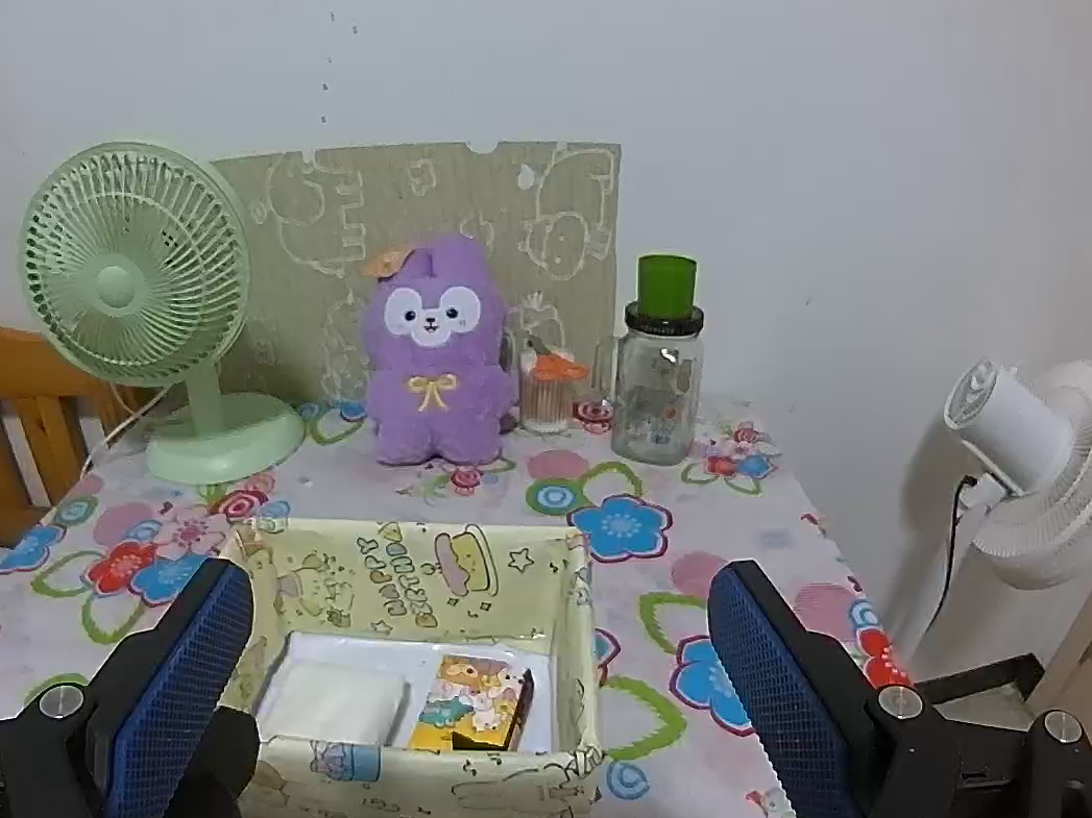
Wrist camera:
Let me know the depth of the plush toy. I need it in centimeters.
57.6 centimeters

How long would a straight line from the plush toy at (440, 392) to the desk fan at (132, 237) be, in centimeters?
29.8 centimeters

The plush toy — how wide is it in reality, in centimeters?
12.8 centimeters

From this vantage point, how far off is the desk fan at (132, 237), in centimeters?
43.7 centimeters

